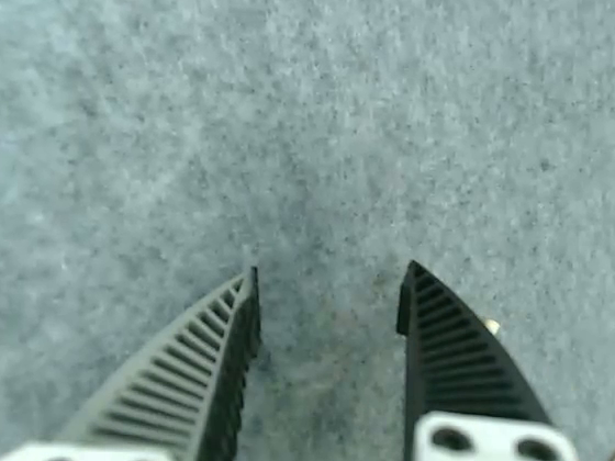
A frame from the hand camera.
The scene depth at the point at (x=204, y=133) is 11.4 cm.
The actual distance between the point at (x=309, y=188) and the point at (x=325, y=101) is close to 2.4 cm.
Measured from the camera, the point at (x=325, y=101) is 13.1 cm away.
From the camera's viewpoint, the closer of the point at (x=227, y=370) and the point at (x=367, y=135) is the point at (x=227, y=370).
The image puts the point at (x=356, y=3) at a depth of 13.4 cm.
